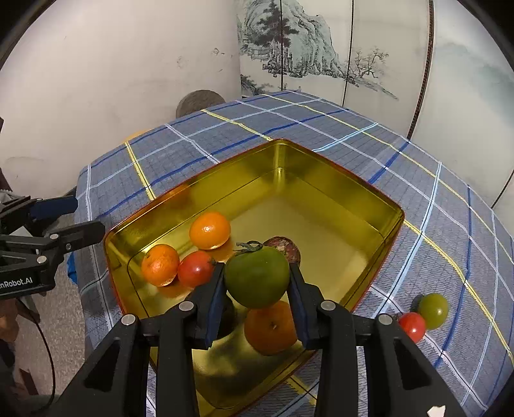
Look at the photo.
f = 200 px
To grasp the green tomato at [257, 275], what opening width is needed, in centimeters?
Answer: 3.5 centimeters
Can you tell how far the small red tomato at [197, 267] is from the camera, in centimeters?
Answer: 14.7 centimeters
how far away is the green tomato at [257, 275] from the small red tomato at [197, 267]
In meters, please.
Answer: 0.071 meters
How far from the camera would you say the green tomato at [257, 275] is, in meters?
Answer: 0.095 meters
